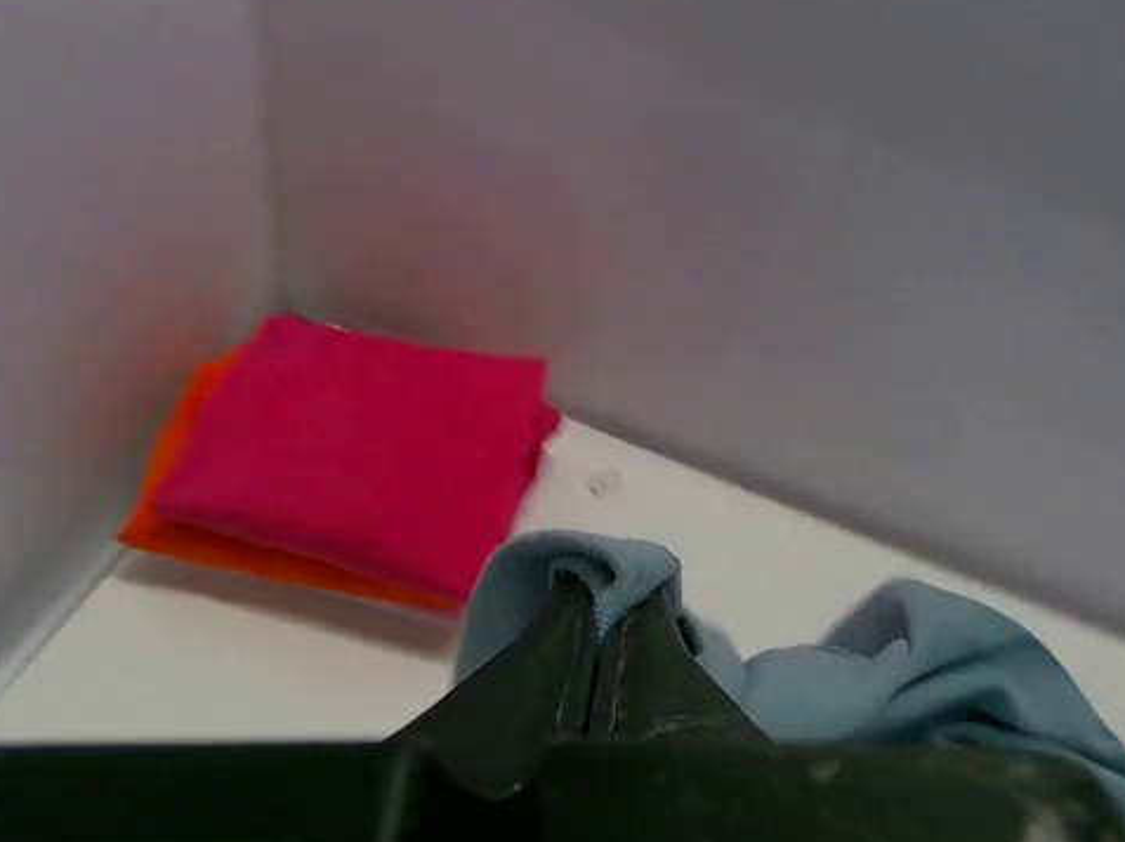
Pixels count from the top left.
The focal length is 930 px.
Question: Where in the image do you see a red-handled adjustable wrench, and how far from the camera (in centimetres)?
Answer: I can't spot any red-handled adjustable wrench.

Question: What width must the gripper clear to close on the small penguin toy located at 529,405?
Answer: I'd need a view that shows the small penguin toy, and this one doesn't.

